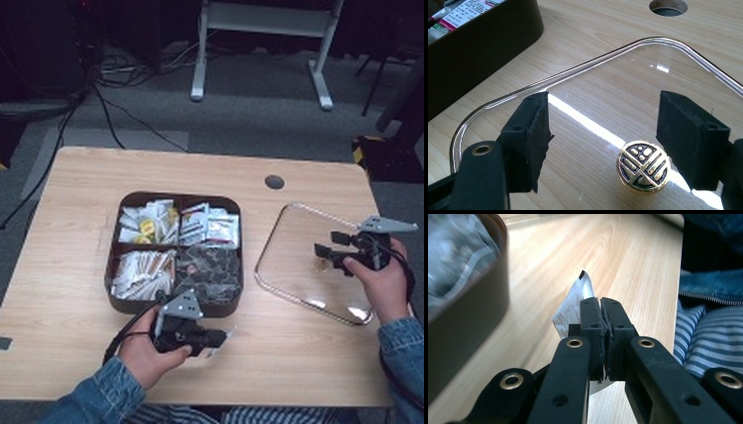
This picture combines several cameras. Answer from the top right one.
Along the camera's viewing axis, the gold-and-black knob located at (x=643, y=165) is five inches out.
